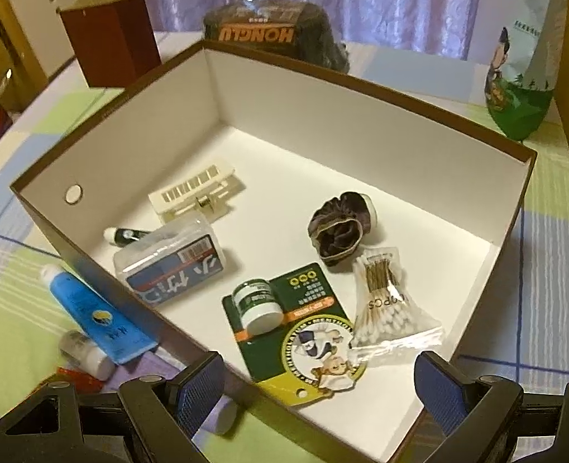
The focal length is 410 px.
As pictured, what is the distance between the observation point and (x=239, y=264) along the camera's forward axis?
368mm

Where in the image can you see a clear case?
(171, 268)

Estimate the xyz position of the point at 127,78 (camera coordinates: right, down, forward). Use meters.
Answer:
(-0.233, -0.226, 0.556)

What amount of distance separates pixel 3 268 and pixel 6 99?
98.7cm

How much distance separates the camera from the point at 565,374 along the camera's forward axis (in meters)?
0.273

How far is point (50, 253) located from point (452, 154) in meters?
0.406

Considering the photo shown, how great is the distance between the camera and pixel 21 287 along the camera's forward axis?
37.5 centimetres

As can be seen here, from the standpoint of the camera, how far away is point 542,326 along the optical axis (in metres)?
0.303

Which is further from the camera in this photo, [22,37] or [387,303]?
[22,37]

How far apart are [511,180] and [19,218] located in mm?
523

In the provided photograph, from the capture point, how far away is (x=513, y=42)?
1.237 ft

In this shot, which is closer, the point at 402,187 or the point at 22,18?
the point at 402,187

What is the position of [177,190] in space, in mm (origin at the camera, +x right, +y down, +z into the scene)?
(-104, -40, 395)

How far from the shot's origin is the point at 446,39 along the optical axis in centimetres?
130.0

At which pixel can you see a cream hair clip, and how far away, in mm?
(197,195), 386 mm

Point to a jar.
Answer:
(258, 308)

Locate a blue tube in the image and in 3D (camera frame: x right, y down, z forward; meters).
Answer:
(95, 312), at (-0.164, 0.067, 0.330)

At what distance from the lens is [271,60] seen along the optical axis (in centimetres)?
37.1

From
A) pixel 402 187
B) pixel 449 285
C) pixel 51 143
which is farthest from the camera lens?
pixel 51 143

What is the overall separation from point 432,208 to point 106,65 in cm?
48.9

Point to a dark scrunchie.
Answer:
(342,226)

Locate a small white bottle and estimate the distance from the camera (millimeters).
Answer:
(85,353), 300 millimeters

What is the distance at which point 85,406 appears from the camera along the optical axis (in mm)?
80
